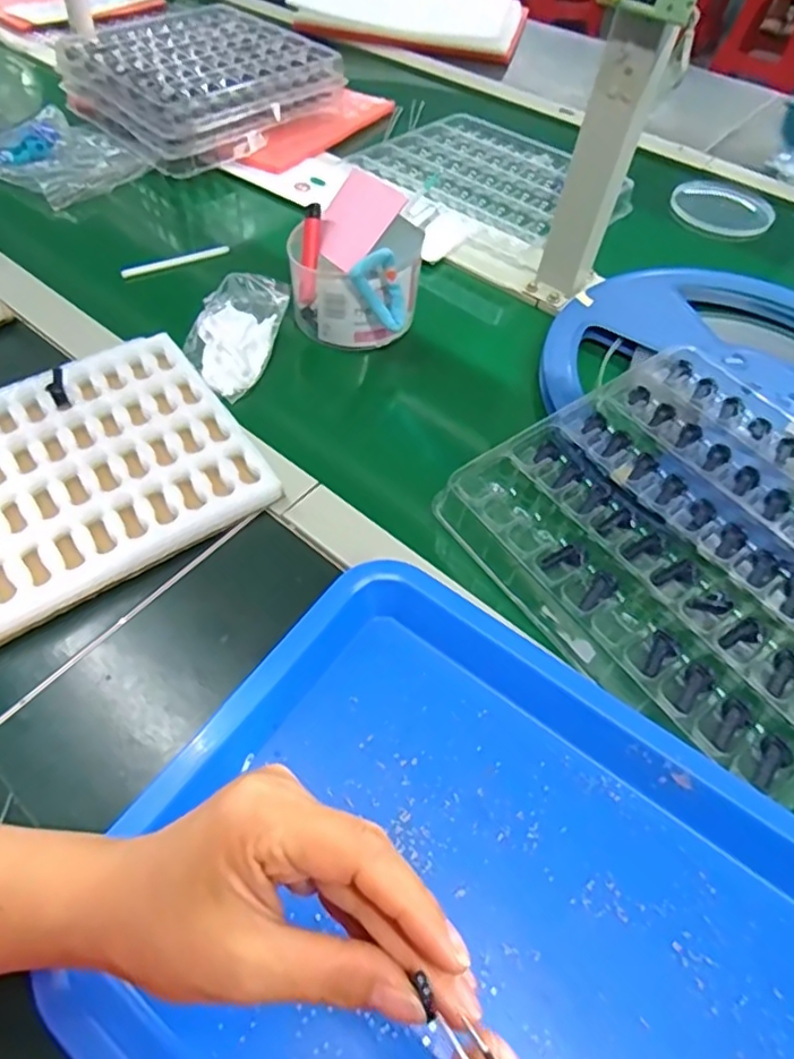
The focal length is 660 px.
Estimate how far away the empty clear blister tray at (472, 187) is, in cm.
73.7
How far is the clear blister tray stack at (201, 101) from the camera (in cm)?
81.3
